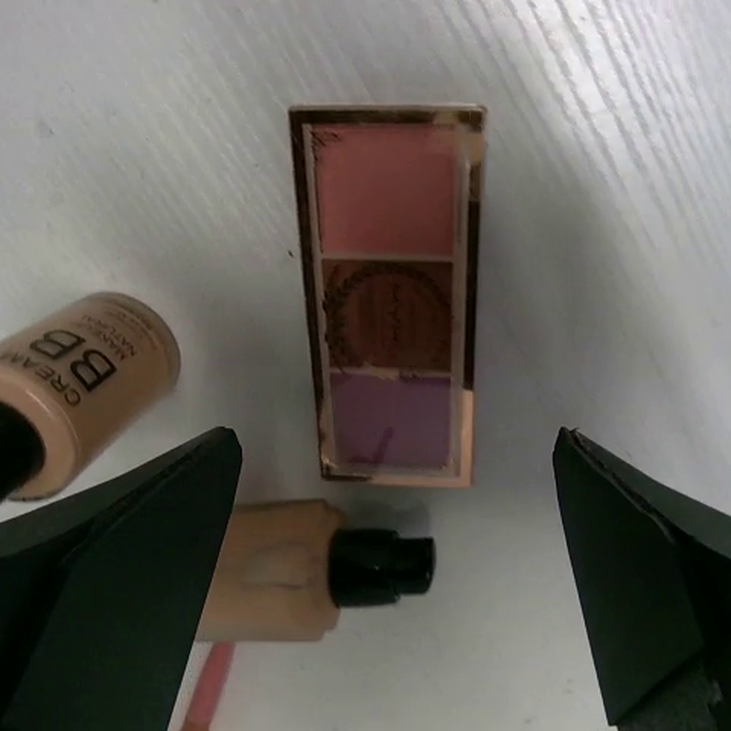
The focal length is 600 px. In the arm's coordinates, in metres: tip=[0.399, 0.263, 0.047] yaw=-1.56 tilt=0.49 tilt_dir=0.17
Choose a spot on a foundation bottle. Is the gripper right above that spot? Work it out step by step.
Foundation bottle: at (293, 567)
Where the gripper would land: (405, 402)
Offset right in the picture ~ -0.031 m
Offset up in the picture ~ -0.047 m
Picture right, in the arm's axes = (cos(yaw), sin(yaw)) = (cos(-1.56), sin(-1.56)) = (0.011, -1.000)
Picture up, in the arm's axes = (-sin(yaw), cos(yaw)) = (1.000, 0.011)
Move = offset right * picture right + offset up * picture up = -0.031 * (0.011, -1.000) + (-0.047) * (1.000, 0.011) = (-0.047, 0.030) m
Goal = tip + move = (0.399, 0.263) + (-0.047, 0.030) = (0.352, 0.293) m
Length of the move = sqrt((-0.047)**2 + 0.030**2) = 0.056 m
Lined up (within 0.02 m)? 0.056 >= 0.02, so no
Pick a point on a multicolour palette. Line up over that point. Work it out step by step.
Multicolour palette: at (387, 175)
Where the gripper would land: (405, 402)
Offset right in the picture ~ -0.003 m
Offset up in the picture ~ 0.062 m
Picture right, in the arm's axes = (cos(yaw), sin(yaw)) = (cos(-1.56), sin(-1.56)) = (0.011, -1.000)
Picture up, in the arm's axes = (-sin(yaw), cos(yaw)) = (1.000, 0.011)
Move = offset right * picture right + offset up * picture up = -0.003 * (0.011, -1.000) + 0.062 * (1.000, 0.011) = (0.062, 0.004) m
Goal = tip + move = (0.399, 0.263) + (0.062, 0.004) = (0.461, 0.267) m
Length of the move = sqrt(0.062**2 + 0.004**2) = 0.062 m
Lined up to begin with (within 0.02 m)? 0.062 >= 0.02, so no
